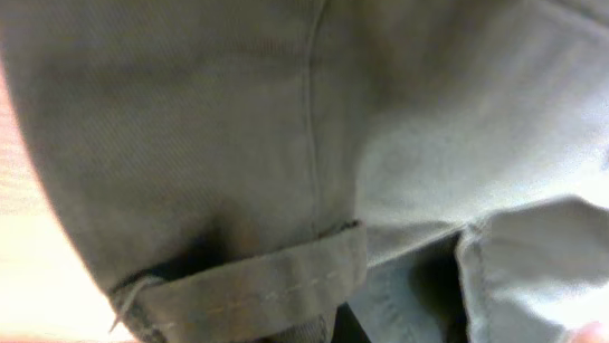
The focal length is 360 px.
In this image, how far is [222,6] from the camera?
0.296 feet

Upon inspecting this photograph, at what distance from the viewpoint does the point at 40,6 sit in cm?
8.4

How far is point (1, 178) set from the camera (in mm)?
136

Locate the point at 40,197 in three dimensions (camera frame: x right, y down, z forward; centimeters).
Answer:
(-10.9, 1.1, 14.6)

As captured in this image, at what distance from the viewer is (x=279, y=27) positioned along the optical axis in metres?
0.097

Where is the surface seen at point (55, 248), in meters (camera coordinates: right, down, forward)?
(-0.122, 0.038, 0.175)

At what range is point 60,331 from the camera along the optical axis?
251mm

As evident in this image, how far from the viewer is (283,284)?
0.083 metres

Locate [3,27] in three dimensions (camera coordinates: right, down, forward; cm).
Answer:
(-7.5, -3.6, 8.8)

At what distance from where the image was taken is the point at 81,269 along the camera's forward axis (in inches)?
7.57

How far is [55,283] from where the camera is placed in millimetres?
200

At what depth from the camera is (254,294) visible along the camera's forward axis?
82 mm
